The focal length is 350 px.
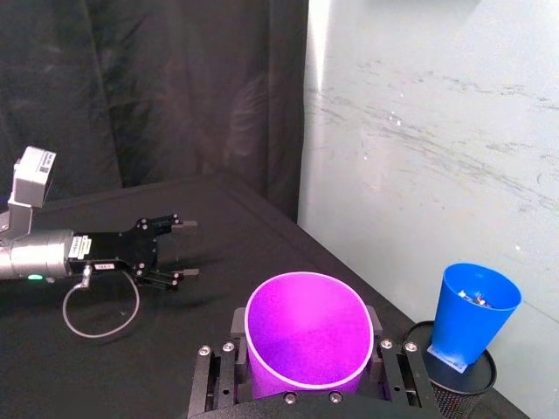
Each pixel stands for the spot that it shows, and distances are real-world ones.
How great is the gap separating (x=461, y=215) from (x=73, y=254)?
66.7 cm

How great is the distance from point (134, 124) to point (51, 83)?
176 mm

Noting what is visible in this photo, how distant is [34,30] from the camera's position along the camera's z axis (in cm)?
61.9

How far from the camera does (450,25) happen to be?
62.0 cm

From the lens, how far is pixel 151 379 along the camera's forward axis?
1.301 ft

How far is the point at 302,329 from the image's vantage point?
16.9 cm

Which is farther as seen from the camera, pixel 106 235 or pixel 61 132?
pixel 61 132

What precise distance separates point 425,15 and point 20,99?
2.595 ft

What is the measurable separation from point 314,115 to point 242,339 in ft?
3.165

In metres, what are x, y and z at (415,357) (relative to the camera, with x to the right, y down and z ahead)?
(0.054, 0.059, 0.136)

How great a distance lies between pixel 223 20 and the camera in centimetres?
76.4

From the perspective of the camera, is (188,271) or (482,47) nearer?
(188,271)

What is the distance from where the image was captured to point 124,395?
14.85 inches

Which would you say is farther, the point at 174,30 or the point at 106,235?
the point at 174,30

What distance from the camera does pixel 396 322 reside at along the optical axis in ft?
1.608

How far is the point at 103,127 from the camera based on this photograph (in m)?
0.745

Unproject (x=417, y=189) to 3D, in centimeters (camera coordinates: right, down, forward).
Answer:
(30.8, -4.5, 76.5)

